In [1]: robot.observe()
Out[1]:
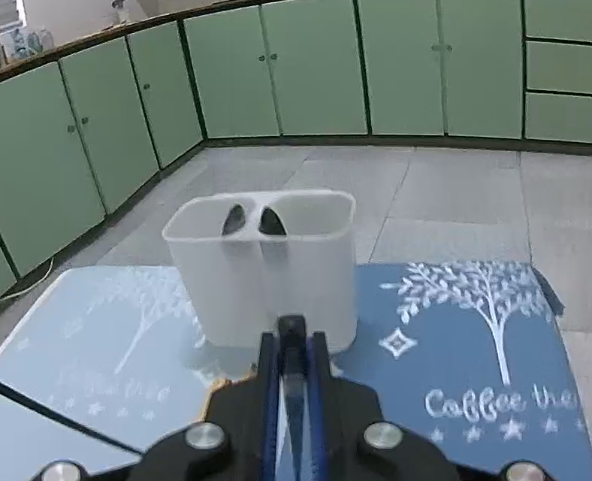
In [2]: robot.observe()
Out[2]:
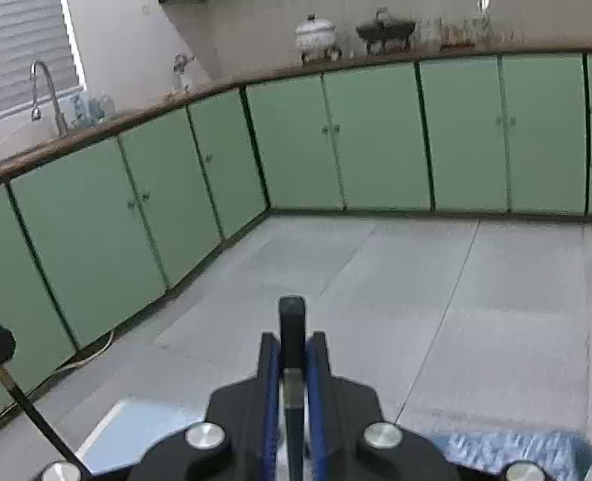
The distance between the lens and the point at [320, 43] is 2.22 metres.
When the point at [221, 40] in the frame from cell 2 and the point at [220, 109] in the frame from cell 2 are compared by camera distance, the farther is the point at [221, 40] in the frame from cell 2.
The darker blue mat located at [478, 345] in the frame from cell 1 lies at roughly 0.37 metres from the camera.
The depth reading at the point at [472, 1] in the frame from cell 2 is 2.03 metres.
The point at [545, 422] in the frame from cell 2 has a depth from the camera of 0.98 metres.
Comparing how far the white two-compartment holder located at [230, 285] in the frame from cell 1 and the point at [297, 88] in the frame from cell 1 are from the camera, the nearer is the white two-compartment holder located at [230, 285] in the frame from cell 1.
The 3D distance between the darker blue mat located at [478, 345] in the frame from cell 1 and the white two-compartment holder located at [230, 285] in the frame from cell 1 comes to 0.22 metres.
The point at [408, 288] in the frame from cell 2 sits 1.68 metres from the camera.
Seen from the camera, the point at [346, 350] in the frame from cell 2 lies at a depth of 1.43 metres.
